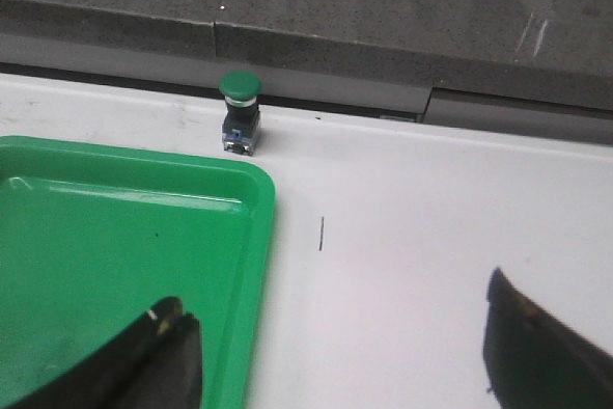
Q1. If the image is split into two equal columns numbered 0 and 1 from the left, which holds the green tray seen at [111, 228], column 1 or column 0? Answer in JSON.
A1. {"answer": "column 0"}

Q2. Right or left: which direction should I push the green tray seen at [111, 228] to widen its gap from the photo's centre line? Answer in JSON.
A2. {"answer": "left"}

